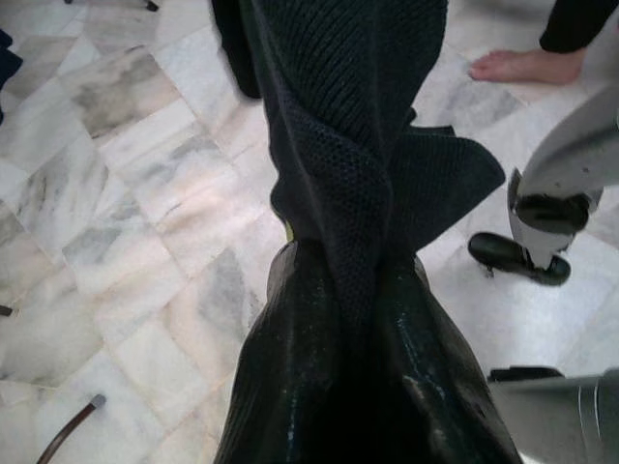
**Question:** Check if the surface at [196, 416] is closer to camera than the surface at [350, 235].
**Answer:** no

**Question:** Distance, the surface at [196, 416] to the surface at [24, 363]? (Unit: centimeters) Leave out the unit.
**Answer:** 50.4

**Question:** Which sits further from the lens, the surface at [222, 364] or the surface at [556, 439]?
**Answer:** surface at [222, 364]

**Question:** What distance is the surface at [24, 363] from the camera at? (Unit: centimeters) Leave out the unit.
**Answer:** 97.9

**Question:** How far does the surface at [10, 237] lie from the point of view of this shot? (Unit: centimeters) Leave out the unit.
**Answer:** 111.8

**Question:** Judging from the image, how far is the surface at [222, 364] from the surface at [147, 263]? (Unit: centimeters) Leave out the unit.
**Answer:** 33.0

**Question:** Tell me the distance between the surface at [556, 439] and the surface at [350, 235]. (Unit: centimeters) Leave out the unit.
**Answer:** 33.5

